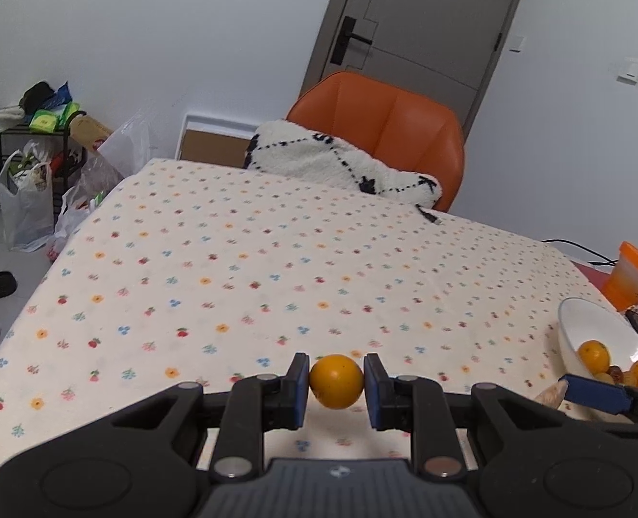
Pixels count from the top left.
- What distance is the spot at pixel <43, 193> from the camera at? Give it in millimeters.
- 1135 millimeters
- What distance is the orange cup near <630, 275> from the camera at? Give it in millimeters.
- 430 millimeters
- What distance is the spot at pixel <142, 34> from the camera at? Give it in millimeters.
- 1230 millimeters
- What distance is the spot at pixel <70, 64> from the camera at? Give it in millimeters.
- 1209 millimeters
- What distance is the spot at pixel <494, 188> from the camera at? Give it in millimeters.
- 1471 millimeters
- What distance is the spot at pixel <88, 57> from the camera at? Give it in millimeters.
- 1219 millimeters
